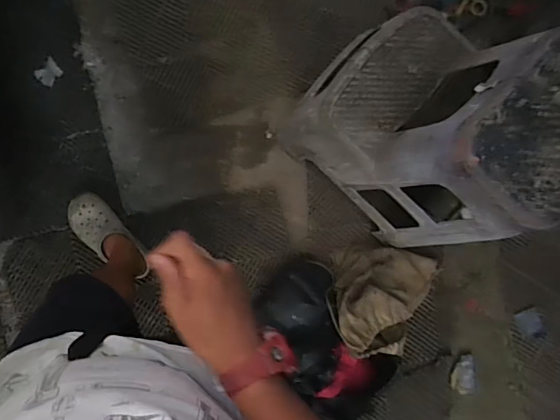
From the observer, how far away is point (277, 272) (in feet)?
4.401

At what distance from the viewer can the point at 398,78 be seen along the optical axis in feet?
3.669

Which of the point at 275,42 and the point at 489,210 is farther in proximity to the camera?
the point at 275,42

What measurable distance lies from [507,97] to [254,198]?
0.681 metres

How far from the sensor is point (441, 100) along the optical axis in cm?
113.2

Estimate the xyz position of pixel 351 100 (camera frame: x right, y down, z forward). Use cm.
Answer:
(15.6, -24.6, 112.5)

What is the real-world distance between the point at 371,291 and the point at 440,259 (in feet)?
0.841

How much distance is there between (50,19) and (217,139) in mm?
557

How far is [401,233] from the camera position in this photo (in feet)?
4.196

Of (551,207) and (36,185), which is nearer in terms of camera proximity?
(551,207)

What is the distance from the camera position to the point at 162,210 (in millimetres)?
1332

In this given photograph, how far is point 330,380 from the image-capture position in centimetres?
123.0

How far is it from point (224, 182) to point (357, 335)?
21.21 inches

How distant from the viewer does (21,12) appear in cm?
123.4

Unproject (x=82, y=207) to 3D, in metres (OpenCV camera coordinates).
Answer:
(-0.529, -0.006, 1.236)

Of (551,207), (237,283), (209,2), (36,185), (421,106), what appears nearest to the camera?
(237,283)

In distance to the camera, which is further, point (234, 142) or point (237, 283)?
point (234, 142)

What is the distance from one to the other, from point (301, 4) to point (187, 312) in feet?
4.040

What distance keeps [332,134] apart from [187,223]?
486 mm

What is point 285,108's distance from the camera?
1.393 meters

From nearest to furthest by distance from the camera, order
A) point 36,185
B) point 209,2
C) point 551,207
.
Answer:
point 551,207 → point 36,185 → point 209,2

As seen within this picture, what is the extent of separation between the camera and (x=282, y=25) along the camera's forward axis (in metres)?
1.454

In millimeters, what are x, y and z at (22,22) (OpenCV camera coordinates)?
(-691, -504, 1235)
